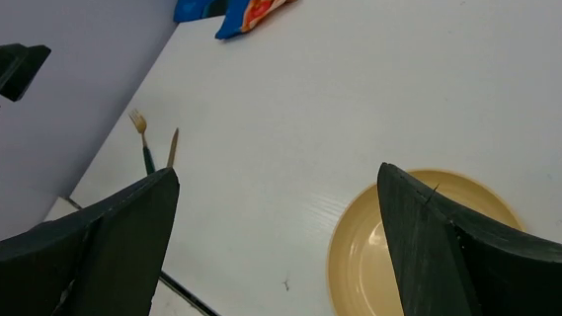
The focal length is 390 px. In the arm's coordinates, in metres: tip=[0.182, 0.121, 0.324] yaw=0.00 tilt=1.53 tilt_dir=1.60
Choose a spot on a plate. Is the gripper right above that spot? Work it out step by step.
Plate: pixel (361, 276)
Spot straight below the gripper: (452, 310)
Error right in the image: about -0.082 m
Error up in the image: about 0.040 m
Image right, in the arm's axes = (cos(yaw), sin(yaw)) = (cos(0.00), sin(0.00)) = (1.000, 0.000)
Image up, in the arm's axes = (-sin(yaw), cos(yaw)) = (0.000, 1.000)
Move = error right * image right + error up * image up = -0.082 * (1.000, 0.000) + 0.040 * (0.000, 1.000) = (-0.082, 0.040) m
Target = tip + move = (0.182, 0.121) + (-0.082, 0.040) = (0.100, 0.161) m
Distance to move = sqrt((-0.082)^2 + 0.040^2) = 0.091 m
Lined up (within 0.02 m)? 0.091 >= 0.02, so no
